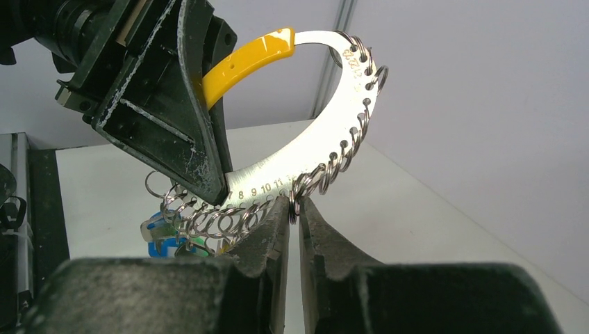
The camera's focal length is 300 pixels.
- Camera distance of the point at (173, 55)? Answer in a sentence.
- The camera is separated from the point at (173, 55) by 17.4 cm.
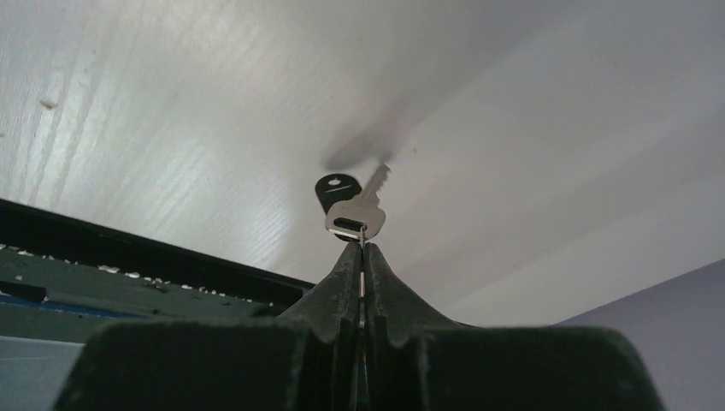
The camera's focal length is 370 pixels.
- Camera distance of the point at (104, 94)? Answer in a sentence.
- The camera is separated from the point at (104, 94) by 13.9 cm.
